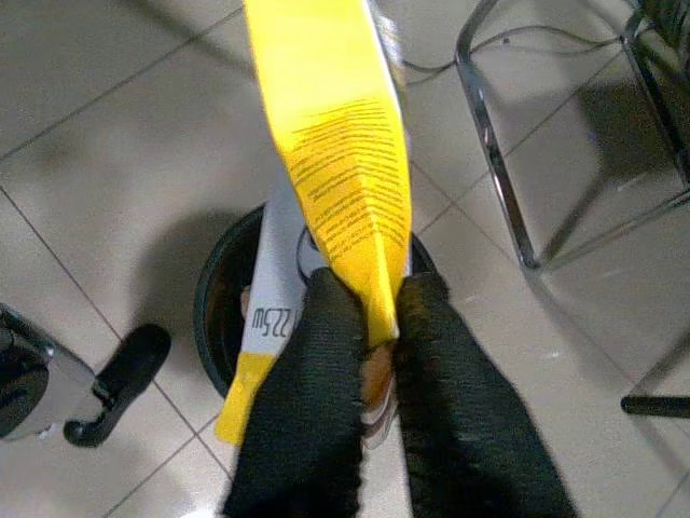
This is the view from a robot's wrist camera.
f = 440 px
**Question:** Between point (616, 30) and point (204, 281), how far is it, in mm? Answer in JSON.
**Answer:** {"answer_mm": 936}

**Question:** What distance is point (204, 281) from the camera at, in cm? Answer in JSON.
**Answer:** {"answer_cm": 42.9}

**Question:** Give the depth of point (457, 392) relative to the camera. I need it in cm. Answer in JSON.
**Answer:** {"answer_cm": 6.3}

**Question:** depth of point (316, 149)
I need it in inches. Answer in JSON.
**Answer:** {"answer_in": 4.3}

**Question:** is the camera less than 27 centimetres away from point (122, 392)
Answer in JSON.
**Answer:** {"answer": false}

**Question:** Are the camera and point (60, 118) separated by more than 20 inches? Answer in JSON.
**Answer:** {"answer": true}

